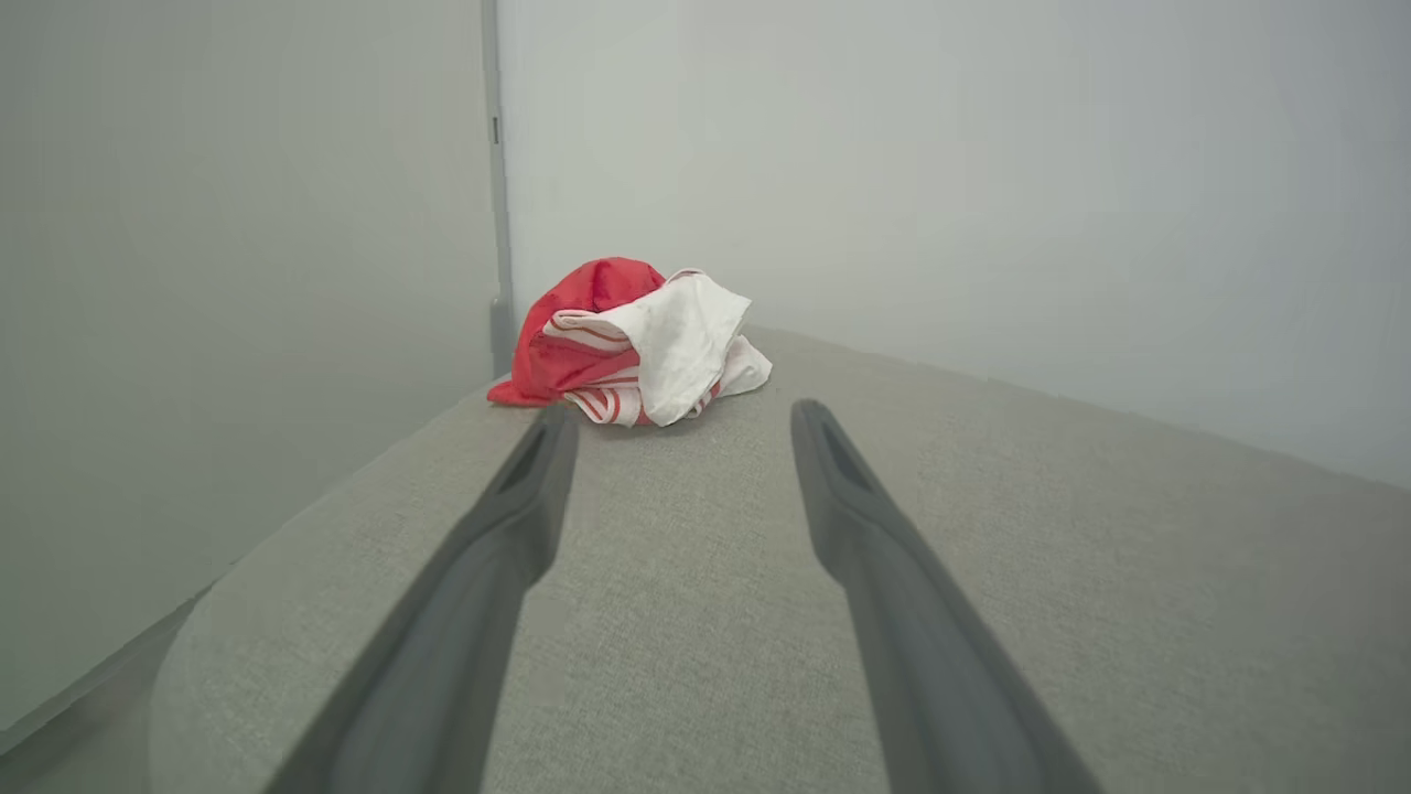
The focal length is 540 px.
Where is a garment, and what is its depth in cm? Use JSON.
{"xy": [639, 360], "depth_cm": 32.8}
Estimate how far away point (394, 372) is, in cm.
74.6
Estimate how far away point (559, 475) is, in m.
0.09
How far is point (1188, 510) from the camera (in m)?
0.33
